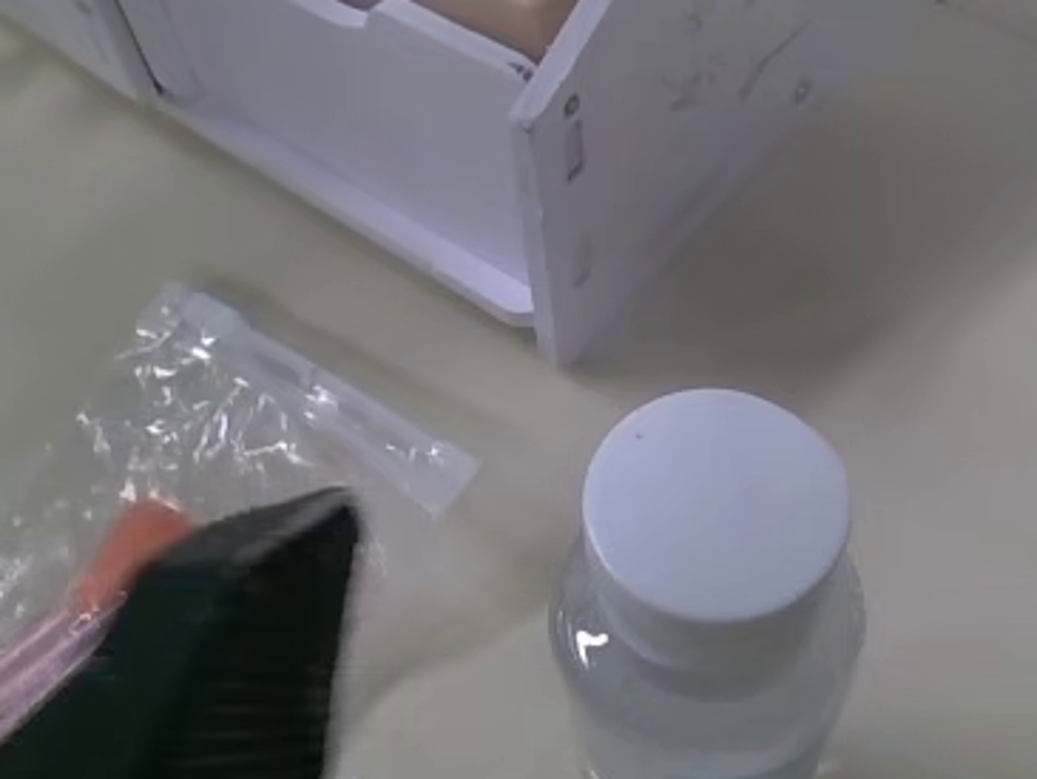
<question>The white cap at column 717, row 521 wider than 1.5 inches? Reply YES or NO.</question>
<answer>NO.</answer>
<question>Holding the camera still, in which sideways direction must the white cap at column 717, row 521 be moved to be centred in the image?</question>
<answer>Left.</answer>
